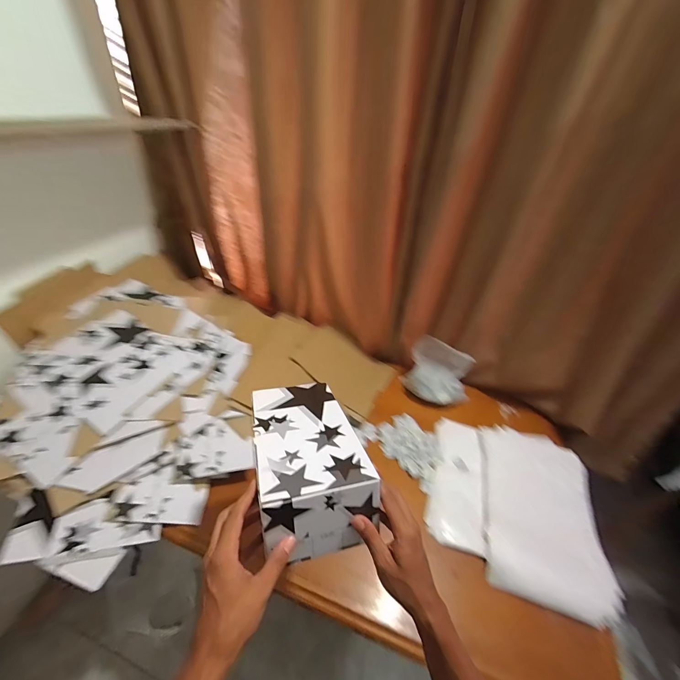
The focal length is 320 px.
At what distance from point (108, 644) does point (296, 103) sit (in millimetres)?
1868

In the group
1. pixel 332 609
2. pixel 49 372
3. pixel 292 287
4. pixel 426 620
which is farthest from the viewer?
pixel 292 287

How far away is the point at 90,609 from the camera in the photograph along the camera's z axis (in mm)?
1213

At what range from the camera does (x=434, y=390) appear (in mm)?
1068

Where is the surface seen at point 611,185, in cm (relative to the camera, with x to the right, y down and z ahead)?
(69.9, -39.8, 83.0)

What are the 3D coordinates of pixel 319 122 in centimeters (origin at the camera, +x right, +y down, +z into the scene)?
(-5.2, -54.4, 80.7)

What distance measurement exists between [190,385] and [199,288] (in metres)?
0.589

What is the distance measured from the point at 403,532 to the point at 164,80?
1.205 meters

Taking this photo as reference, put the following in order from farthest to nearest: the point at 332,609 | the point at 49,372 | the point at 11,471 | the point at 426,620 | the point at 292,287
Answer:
the point at 292,287
the point at 49,372
the point at 11,471
the point at 332,609
the point at 426,620

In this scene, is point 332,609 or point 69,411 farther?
point 69,411

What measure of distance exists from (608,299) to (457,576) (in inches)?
32.29

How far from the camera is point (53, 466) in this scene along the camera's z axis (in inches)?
29.28

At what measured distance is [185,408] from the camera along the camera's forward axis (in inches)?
34.48

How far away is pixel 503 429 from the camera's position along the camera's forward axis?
102.0 centimetres

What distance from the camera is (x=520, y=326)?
1.223 metres

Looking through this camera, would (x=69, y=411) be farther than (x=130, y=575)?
No

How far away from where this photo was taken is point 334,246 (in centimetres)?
99.7

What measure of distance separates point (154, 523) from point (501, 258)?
1141 millimetres

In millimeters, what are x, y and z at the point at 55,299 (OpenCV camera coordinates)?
(-886, -127, 1005)

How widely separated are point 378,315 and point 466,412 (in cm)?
46.2

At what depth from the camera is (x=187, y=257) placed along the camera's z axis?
1373mm

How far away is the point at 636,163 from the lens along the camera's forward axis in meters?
0.744

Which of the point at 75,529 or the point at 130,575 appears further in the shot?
the point at 130,575
